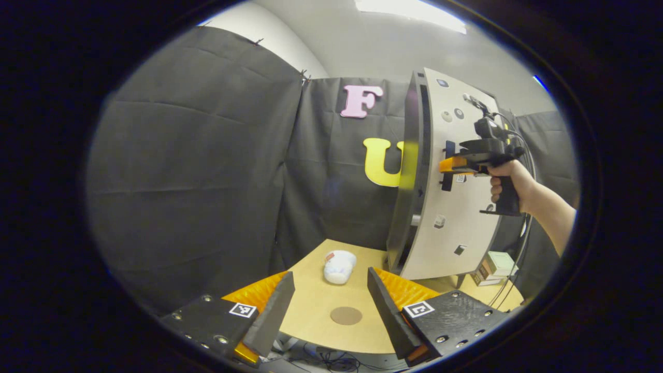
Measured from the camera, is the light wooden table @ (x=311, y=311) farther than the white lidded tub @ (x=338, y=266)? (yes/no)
no
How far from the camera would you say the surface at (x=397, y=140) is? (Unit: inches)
36.6 inches
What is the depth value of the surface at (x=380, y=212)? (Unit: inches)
37.6 inches
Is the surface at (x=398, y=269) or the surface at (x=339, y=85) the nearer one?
the surface at (x=398, y=269)
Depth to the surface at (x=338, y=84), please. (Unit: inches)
41.5 inches
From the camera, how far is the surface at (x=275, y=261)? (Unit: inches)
41.9 inches
